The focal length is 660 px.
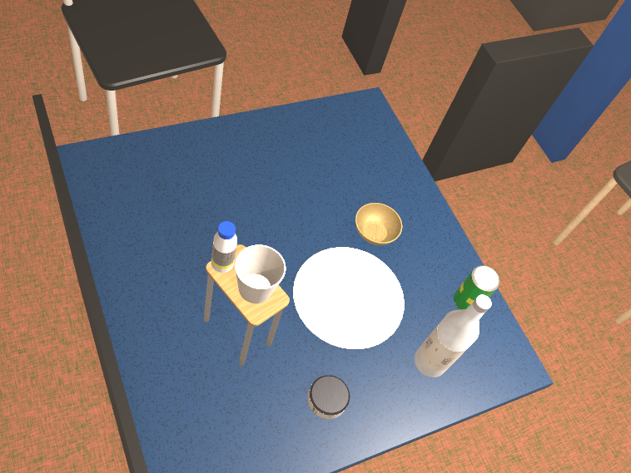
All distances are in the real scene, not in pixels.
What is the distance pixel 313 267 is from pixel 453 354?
1.253 feet

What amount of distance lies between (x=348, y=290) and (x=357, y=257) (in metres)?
0.089

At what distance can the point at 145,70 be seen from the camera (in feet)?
6.947

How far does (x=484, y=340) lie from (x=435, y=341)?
0.752 ft

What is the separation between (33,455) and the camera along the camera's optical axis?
1881 mm

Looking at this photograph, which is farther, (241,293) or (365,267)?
(365,267)

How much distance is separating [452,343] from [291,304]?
0.376 m

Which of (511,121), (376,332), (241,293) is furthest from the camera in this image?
(511,121)

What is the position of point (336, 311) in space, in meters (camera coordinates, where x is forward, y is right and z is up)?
(1.496, 0.048, -0.170)

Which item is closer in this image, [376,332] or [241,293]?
[241,293]

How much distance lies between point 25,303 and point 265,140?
100.4cm

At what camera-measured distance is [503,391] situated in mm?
1470

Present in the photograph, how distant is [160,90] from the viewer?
8.831 ft

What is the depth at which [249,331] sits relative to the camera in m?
1.240

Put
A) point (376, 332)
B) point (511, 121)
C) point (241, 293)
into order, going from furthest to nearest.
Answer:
1. point (511, 121)
2. point (376, 332)
3. point (241, 293)

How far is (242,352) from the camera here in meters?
1.332

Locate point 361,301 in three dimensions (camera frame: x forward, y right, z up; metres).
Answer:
(1.521, 0.107, -0.150)

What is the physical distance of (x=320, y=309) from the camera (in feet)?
4.888

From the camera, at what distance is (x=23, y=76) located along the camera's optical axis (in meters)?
2.598

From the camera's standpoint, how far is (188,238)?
153.0 cm

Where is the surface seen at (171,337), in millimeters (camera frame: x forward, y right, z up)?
(1395, -304, -213)

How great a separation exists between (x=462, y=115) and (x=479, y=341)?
3.620 feet

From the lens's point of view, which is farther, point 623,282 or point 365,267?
point 623,282
